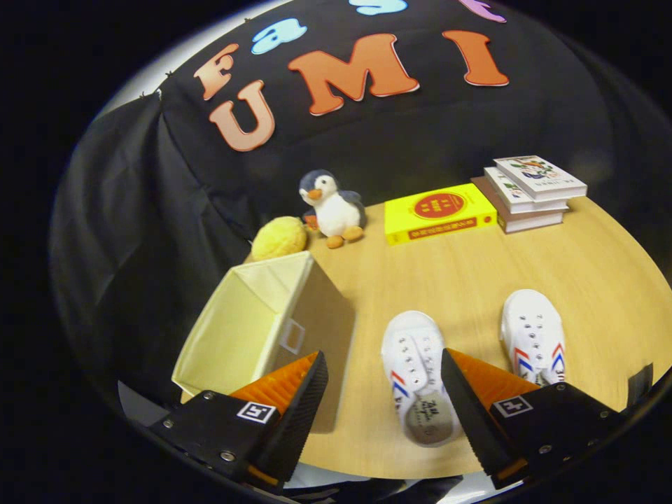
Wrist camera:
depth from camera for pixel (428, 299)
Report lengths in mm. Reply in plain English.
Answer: I'd say 351 mm.
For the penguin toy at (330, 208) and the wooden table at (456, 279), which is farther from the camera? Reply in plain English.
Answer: Farther: the penguin toy
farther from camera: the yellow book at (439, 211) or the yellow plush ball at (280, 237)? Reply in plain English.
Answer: I think the yellow plush ball.
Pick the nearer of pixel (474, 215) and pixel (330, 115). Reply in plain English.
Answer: That would be pixel (474, 215).
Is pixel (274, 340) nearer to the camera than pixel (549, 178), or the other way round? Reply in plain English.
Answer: Closer: pixel (274, 340)
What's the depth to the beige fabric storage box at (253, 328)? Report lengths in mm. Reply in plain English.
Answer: Around 414 mm.
